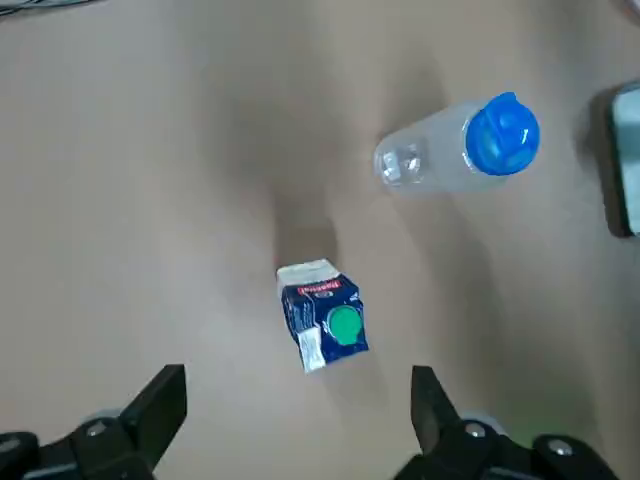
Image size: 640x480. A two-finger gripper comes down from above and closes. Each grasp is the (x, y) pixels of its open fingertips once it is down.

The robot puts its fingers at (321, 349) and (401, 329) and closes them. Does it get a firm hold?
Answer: No

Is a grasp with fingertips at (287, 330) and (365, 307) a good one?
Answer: Yes

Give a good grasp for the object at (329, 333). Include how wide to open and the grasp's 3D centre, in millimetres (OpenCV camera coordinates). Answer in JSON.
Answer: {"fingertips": [[283, 330], [367, 311]], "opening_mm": 88, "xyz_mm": [4, 76, 394]}

